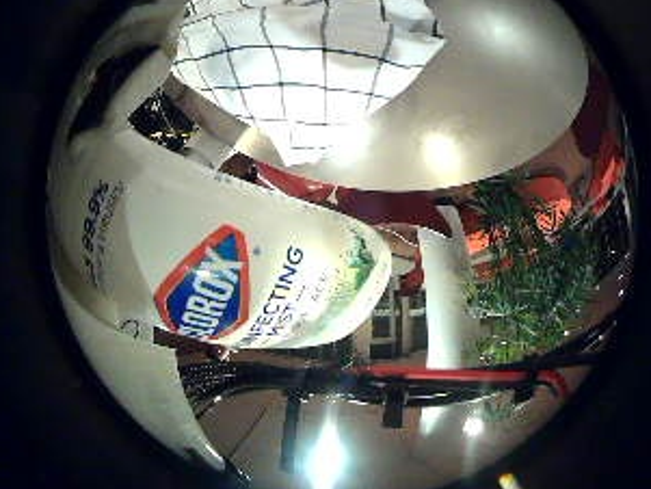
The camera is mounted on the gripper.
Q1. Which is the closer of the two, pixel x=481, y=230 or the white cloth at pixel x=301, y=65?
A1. the white cloth at pixel x=301, y=65

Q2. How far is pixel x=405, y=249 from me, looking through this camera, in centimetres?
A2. 253.6 centimetres

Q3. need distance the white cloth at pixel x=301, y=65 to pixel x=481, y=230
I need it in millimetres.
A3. 2142 millimetres

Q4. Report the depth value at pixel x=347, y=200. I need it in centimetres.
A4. 60.7 centimetres

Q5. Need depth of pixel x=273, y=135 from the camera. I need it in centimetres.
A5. 21.9 centimetres

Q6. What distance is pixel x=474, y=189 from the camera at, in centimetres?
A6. 82.0 centimetres

